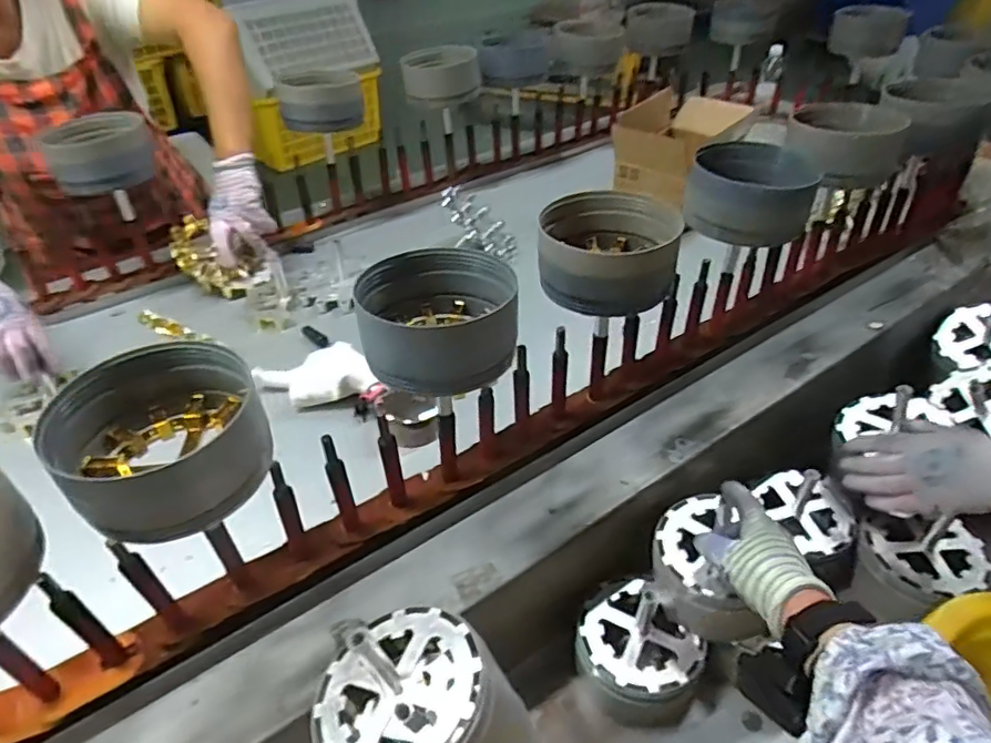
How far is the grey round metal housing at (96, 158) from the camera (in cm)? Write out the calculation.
Endpoints: (46, 167), (153, 141)
True size ≈ 15.6 cm
Size in the image = √((153 - 46)² + (167 - 141)²) = 110 px
Focal length ≈ 630 px
Distance = focal length · true size / size in the image = 630 · 15.6 / 110 = 89.3 cm
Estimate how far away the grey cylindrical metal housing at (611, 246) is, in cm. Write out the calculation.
Endpoints: (537, 253), (679, 253)
True size ≈ 14.2 cm
Size in the image = 679 - 537 = 142 px
Distance = focal length · true size / size in the image = 630 · 14.2 / 142 = 63.0 cm
